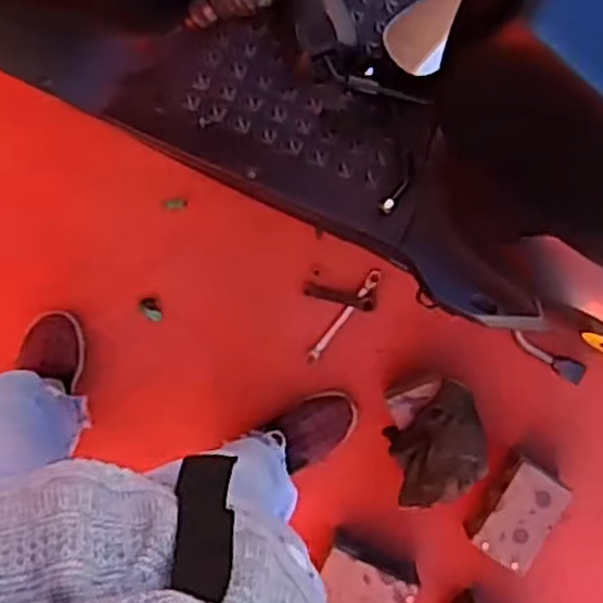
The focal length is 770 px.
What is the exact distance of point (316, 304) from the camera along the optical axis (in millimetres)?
1308

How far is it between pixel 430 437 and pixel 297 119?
0.540m

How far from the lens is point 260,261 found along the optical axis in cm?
132.5

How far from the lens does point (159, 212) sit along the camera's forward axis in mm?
1350

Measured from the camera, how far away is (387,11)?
93.5 centimetres

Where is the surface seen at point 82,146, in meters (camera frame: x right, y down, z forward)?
(-0.360, -0.264, 1.355)

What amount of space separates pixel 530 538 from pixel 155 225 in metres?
0.794

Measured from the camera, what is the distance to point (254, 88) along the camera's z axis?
96.0 cm

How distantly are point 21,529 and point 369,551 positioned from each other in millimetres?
967

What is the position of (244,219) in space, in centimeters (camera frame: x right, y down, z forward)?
(-9.1, -14.2, 133.1)

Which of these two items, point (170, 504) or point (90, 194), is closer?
point (170, 504)

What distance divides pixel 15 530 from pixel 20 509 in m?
0.016

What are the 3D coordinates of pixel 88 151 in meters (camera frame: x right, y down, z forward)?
(-0.351, -0.257, 1.354)

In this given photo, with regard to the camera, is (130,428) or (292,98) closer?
(292,98)

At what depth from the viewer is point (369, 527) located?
1.291m

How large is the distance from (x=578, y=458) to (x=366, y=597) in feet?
1.332

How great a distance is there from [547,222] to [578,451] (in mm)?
733

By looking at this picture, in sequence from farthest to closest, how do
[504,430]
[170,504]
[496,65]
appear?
[504,430], [496,65], [170,504]

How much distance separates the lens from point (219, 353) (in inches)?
52.22

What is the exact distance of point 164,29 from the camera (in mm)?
936

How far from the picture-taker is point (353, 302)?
1.296 meters

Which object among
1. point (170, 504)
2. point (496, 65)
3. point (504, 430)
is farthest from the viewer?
point (504, 430)
